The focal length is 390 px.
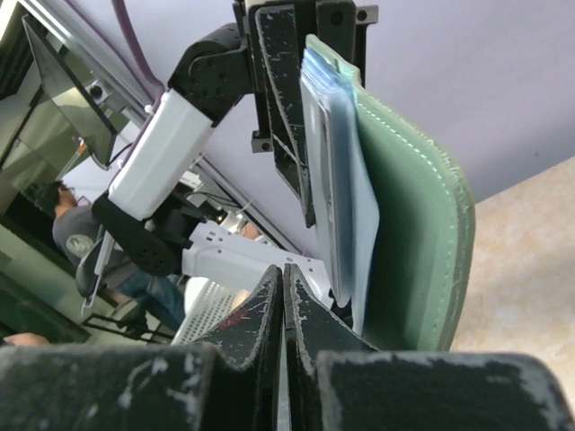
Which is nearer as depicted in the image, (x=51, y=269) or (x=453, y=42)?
(x=453, y=42)

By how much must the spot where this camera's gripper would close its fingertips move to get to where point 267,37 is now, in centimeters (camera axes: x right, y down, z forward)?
(-1.0, -12.0, 6.7)

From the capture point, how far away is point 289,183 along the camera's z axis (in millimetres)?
252

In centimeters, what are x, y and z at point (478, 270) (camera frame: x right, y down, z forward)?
(27.2, 7.9, 54.5)

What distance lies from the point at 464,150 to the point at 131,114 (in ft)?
2.048

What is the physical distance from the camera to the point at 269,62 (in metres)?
0.219

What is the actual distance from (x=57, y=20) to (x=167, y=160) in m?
0.489

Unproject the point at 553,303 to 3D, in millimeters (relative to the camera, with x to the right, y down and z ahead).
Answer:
(301, 100, 428)

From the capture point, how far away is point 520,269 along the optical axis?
0.493 meters

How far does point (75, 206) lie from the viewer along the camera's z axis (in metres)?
2.816

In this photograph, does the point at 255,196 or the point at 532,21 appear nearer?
the point at 532,21

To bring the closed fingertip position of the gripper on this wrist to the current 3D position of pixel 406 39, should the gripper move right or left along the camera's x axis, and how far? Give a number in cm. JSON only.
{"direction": "right", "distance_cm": 18.2}

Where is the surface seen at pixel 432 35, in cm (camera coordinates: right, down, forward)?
(21.7, -26.8, 57.3)

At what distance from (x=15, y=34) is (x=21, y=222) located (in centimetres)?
216.8

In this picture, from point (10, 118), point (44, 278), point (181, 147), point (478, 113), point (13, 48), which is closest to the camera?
point (181, 147)

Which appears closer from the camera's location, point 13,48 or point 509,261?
point 509,261

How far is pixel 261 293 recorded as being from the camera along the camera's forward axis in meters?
0.109

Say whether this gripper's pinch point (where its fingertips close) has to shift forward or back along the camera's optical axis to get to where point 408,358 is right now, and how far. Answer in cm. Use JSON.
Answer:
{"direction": "back", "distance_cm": 11.6}

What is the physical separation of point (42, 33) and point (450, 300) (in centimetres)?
71.1

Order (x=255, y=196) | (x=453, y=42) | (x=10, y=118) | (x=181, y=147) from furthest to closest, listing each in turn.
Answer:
(x=10, y=118) → (x=255, y=196) → (x=453, y=42) → (x=181, y=147)

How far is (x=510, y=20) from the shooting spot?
0.534 m

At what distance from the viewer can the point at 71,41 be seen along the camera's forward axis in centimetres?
70.5

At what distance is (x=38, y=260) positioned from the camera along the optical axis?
469.1 cm

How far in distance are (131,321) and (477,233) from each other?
289.3 centimetres

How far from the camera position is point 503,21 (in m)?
0.537

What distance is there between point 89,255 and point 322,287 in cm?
39.4

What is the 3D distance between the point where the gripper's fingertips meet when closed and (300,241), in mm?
723
